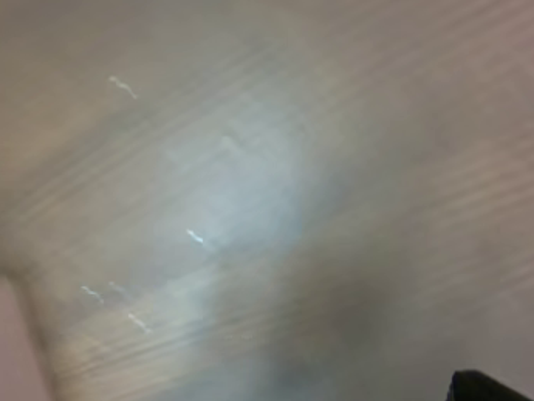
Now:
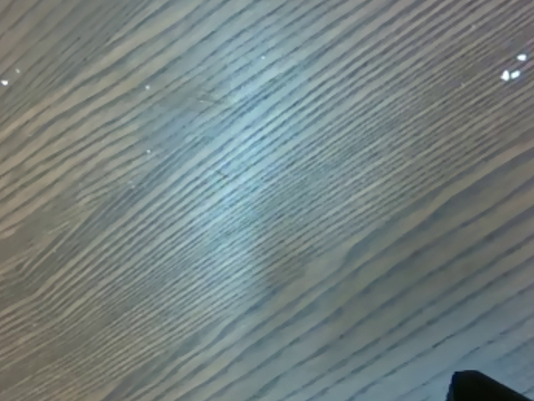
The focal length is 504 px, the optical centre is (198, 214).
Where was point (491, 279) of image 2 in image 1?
out of view
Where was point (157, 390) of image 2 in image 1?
out of view
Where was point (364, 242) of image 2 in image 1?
out of view
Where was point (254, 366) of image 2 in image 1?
out of view
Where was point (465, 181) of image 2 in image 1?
out of view
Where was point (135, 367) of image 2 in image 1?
out of view
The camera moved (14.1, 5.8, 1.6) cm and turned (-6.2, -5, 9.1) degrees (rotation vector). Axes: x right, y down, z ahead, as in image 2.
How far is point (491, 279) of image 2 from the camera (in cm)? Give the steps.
In image 1: out of view, so can't triangulate
Estimated depth ≈ 24.1 cm
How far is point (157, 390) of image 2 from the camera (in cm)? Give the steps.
In image 1: out of view, so can't triangulate
Estimated depth ≈ 28.7 cm
